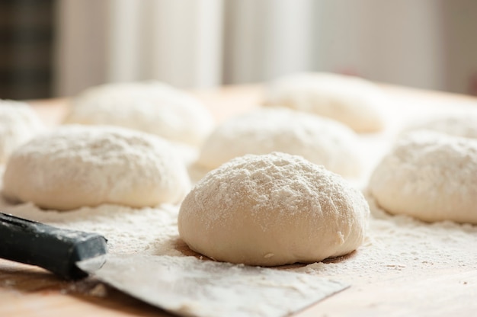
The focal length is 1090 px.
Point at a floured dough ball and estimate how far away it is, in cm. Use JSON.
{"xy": [273, 212], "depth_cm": 61.5}
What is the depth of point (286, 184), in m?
0.63
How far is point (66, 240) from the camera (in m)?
0.58
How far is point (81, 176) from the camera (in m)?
0.72
